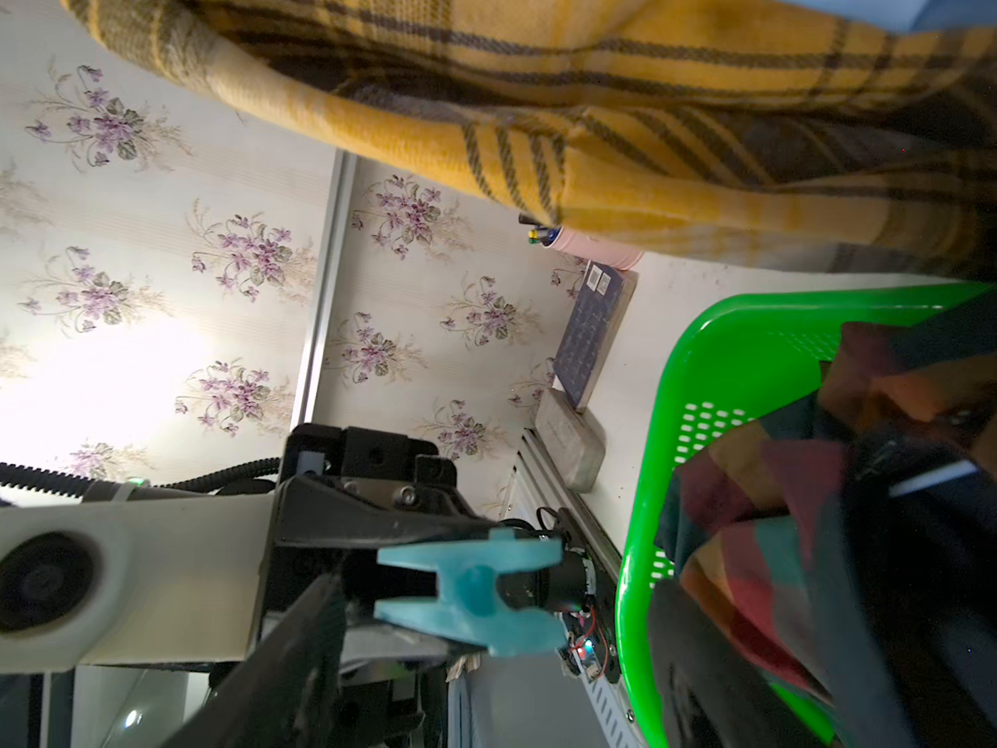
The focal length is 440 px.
In the pointing direction, the distance still to close between the jaws and the green tray at (748, 353) is 21 centimeters.
Compared with the jaws, the green tray at (748, 353) is off to the right.
